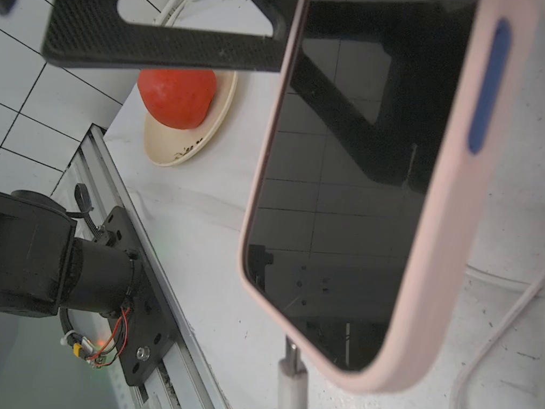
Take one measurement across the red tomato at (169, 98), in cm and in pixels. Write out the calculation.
Physical span ≈ 6.7 cm
Edges: (142, 98), (211, 100)
Span in pixels = sqrt((211 - 142)^2 + (100 - 98)^2) = 69 px
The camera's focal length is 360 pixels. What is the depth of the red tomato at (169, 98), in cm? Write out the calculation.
Distance from the camera = focal length * physical span / span in pixels = 360 * 6.7 / 69 = 35.0 cm
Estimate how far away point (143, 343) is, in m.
0.337
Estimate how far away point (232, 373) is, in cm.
27.8
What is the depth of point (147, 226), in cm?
40.3
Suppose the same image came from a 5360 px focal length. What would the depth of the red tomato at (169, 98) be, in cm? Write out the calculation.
Distance from the camera = focal length * physical span / span in pixels = 5360 * 6.7 / 69 = 520.5 cm
